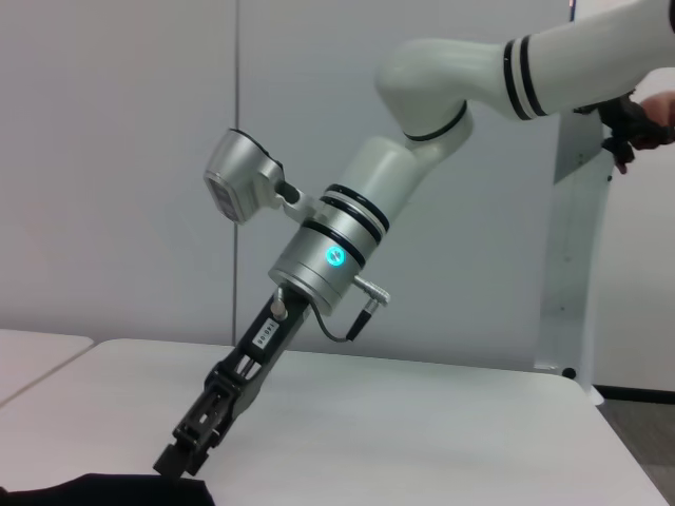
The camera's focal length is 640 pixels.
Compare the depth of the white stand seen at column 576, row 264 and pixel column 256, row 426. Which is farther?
the white stand seen at column 576, row 264
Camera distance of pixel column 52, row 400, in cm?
62.1 cm
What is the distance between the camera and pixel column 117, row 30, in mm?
774 mm
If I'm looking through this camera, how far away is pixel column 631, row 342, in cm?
243.3 cm
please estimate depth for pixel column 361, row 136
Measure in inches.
30.6 in
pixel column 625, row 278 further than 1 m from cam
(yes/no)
yes
